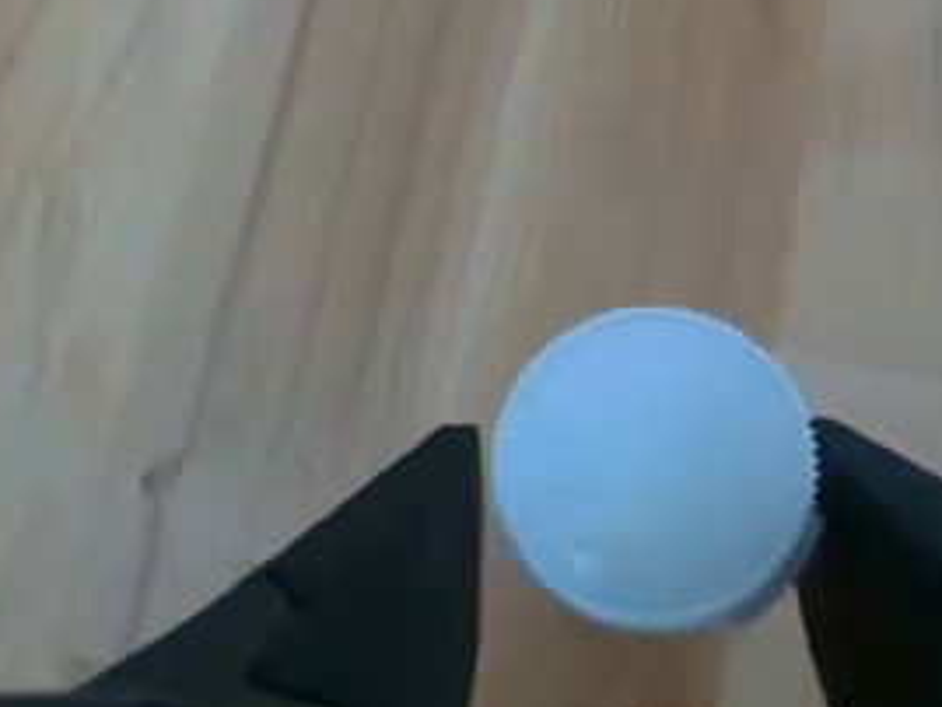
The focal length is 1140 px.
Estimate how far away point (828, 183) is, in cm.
16.9
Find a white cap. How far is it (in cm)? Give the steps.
Pixel: (653, 428)
Edge pixels: (492, 470), (814, 470)
Size in the image = 814 − 492 = 322 px
Real size ≈ 2.7 cm
Depth = focal length × real size / size in the image = 1140 × 2.7 / 322 = 9.6 cm
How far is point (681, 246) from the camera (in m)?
0.17
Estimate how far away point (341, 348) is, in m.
0.16
